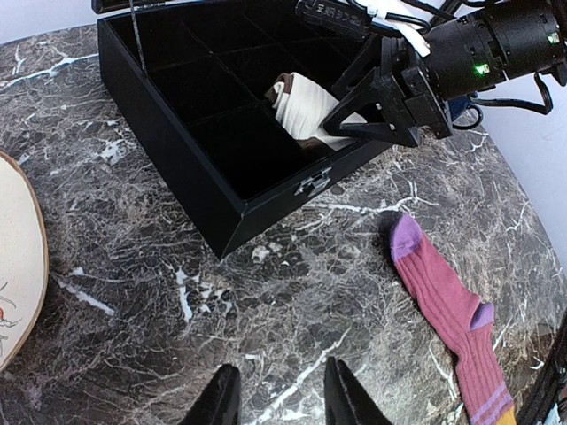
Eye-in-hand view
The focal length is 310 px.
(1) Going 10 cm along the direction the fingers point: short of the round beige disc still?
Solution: Nope
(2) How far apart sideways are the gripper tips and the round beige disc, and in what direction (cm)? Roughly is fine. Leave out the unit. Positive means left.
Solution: 18
